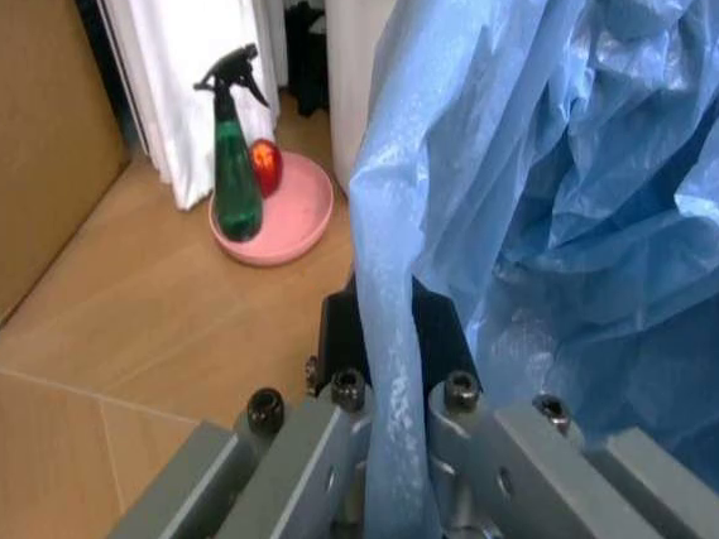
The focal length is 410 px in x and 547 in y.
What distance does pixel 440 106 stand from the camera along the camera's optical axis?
10.3 centimetres

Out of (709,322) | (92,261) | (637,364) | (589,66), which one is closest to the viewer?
(589,66)

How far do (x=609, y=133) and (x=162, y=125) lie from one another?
25.28 inches

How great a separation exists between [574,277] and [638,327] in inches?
1.42

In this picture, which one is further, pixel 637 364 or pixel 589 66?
pixel 637 364

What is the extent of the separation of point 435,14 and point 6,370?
694mm

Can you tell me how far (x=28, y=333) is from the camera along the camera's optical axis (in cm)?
58.3

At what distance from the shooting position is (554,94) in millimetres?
172

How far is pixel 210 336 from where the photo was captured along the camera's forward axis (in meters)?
0.591

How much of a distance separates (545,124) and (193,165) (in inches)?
25.18

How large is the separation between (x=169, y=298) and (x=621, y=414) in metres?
0.590

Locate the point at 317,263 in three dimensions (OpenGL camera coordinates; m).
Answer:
(-0.069, 0.008, -0.672)

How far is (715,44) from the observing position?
156mm

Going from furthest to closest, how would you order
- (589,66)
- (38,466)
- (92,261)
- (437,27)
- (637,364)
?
1. (92,261)
2. (38,466)
3. (637,364)
4. (589,66)
5. (437,27)

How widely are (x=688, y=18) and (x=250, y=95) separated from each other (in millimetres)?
567

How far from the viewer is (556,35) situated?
0.153 metres

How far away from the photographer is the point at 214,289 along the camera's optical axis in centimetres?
63.6

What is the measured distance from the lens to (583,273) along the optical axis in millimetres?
223

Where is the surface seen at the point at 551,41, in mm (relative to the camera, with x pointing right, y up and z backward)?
(70, 63, -154)

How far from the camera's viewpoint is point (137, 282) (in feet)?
2.097

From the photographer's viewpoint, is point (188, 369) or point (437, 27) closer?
point (437, 27)

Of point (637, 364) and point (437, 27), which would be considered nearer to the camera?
point (437, 27)

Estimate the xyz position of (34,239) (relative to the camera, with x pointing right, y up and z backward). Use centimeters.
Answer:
(-49.5, 3.5, -60.8)
